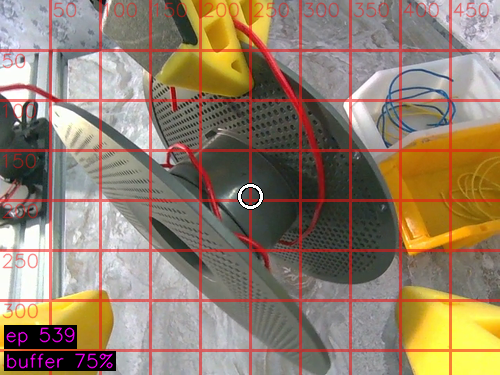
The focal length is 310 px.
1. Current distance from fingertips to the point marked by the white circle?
72 mm.
